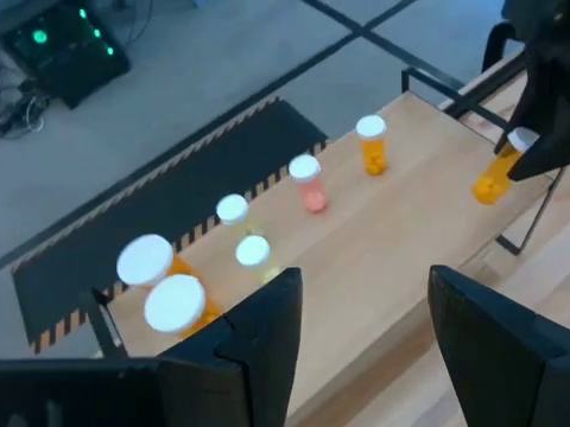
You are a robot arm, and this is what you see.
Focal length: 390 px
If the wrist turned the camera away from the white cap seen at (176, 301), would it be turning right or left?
right
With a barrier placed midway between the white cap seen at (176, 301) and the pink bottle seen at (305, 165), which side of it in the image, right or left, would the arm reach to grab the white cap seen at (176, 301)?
left
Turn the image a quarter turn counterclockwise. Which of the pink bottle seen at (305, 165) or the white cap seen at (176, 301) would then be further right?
the white cap
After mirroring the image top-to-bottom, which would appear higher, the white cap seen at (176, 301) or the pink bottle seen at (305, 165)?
the white cap
